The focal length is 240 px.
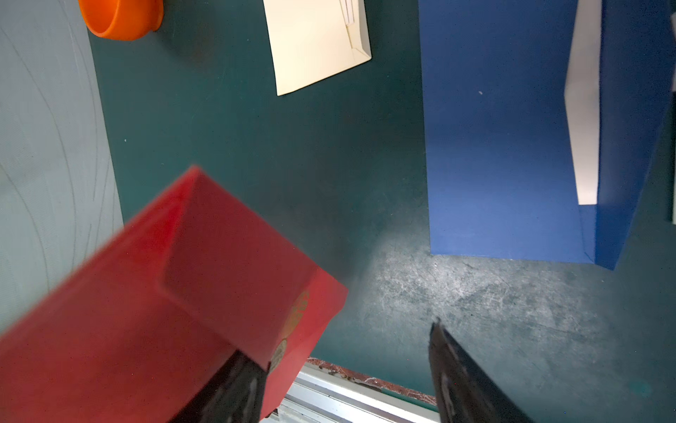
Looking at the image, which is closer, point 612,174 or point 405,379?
point 612,174

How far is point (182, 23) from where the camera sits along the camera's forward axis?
316 mm

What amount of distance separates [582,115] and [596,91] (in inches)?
0.56

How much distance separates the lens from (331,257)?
0.851 ft

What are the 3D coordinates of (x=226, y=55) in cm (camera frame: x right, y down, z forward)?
(-14.3, -17.3, 28.8)

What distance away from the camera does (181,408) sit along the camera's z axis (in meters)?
0.071

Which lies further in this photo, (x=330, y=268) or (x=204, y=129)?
(x=204, y=129)

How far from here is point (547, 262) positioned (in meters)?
0.176

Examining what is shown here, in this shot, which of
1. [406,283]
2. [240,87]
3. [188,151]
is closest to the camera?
[406,283]

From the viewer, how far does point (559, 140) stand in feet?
0.529

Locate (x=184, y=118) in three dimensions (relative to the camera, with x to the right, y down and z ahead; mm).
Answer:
(-229, -119, 339)

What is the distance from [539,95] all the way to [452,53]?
0.068m

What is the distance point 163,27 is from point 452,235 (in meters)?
0.454

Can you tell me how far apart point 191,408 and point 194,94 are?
364 millimetres

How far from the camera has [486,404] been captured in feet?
0.198

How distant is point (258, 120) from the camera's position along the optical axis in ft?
0.916

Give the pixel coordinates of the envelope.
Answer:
(146, 293)

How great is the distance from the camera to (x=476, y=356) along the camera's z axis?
207 mm
